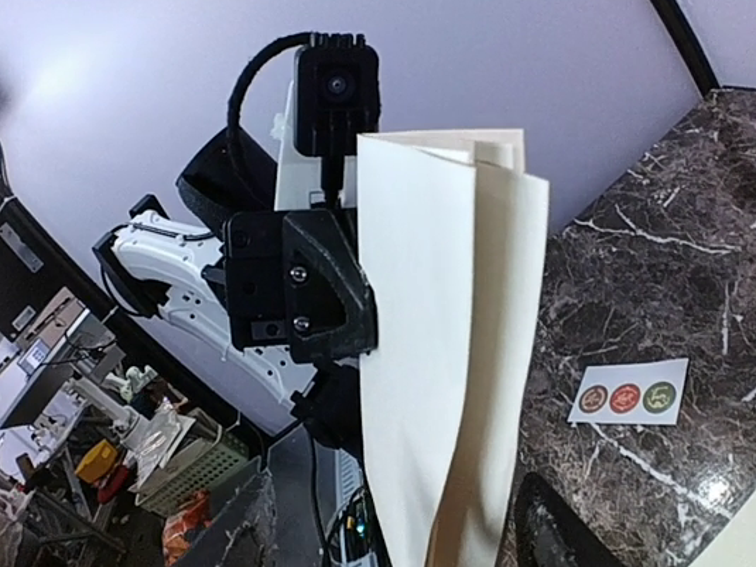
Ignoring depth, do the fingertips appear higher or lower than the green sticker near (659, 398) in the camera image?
lower
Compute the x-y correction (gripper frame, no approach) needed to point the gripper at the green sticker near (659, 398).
right: 0.235 meters and down: 0.192 meters
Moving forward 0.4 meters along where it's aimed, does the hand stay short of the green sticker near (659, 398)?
nope
